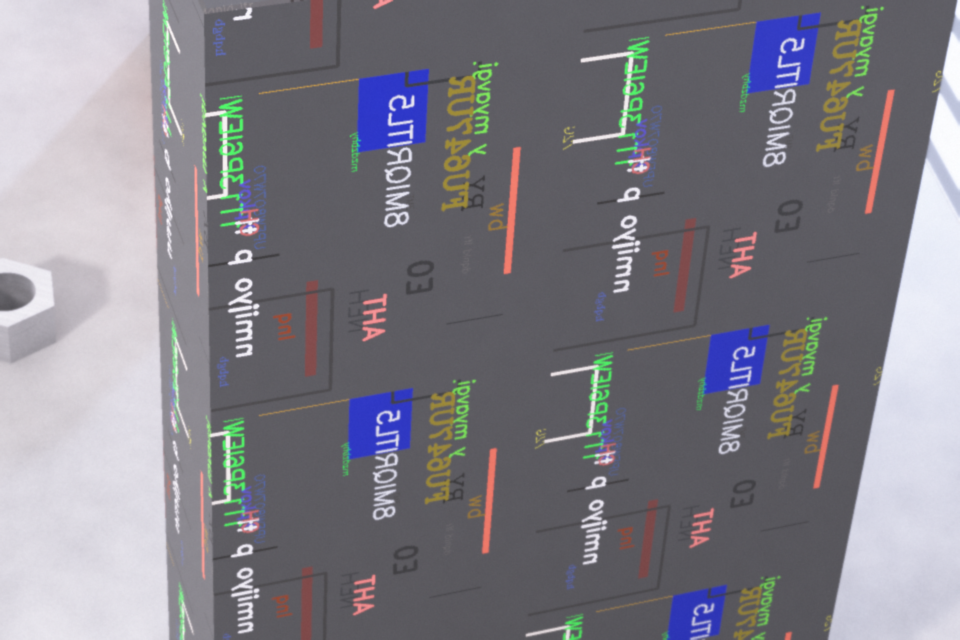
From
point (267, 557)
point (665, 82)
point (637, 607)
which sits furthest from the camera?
point (637, 607)

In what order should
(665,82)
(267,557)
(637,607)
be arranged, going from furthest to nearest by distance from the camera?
(637,607), (267,557), (665,82)

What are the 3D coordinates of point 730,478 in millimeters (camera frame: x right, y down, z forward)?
(68, 43, 724)

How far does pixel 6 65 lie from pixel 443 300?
441 mm

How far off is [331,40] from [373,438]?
4.89 inches

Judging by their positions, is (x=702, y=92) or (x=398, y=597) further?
(x=398, y=597)

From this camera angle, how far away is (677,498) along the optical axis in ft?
2.369

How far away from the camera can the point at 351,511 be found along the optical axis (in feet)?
2.247

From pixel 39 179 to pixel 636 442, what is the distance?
0.360 meters

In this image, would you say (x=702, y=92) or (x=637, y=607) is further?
(x=637, y=607)

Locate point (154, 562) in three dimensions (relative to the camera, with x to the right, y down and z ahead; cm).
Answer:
(-10.3, 7.7, 83.9)

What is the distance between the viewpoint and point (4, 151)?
99.7cm

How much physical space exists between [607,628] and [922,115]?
18.0 cm

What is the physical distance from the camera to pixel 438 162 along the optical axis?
2.031 ft

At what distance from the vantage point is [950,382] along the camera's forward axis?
925mm

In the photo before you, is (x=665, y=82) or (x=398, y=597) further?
(x=398, y=597)

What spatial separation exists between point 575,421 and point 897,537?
0.213m

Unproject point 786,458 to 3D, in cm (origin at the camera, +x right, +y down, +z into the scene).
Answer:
(8.4, 3.8, 72.6)

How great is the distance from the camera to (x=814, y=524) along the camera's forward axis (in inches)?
29.44

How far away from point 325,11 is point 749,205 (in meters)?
0.134

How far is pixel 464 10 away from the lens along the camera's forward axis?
59.3 centimetres

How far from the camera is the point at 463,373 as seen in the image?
2.184ft

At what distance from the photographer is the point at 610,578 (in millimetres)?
735
